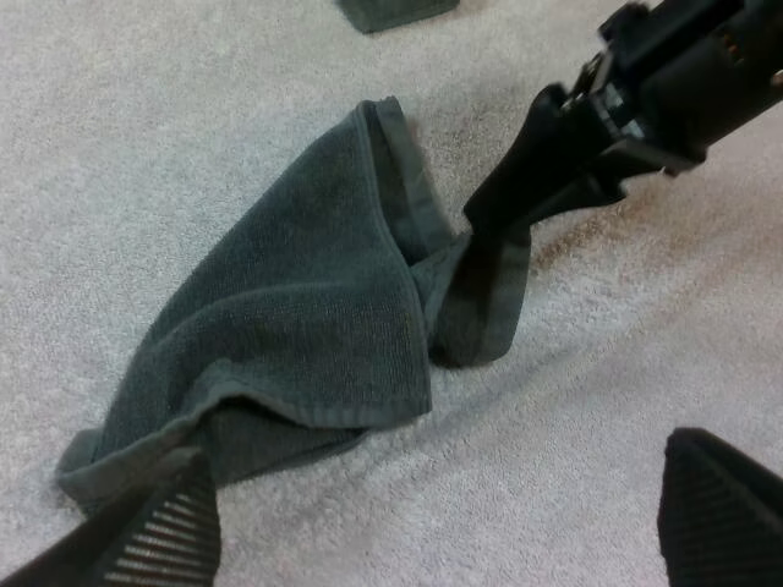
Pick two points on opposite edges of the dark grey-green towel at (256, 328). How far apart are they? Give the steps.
True size ≈ 11.9 cm
Edge pixels: (203, 261), (349, 445)
Size in pixels = √((349 − 203)² + (445 − 261)²) = 235 px
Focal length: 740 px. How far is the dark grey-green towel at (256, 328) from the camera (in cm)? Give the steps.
Depth = focal length × true size ÷ size in pixels = 740 × 11.9 ÷ 235 = 37.5 cm
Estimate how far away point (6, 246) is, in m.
0.38
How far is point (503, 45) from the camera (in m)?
0.55
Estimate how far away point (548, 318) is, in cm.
43.4
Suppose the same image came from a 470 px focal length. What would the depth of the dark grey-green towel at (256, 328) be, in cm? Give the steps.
Depth = focal length × true size ÷ size in pixels = 470 × 11.9 ÷ 235 = 23.8 cm
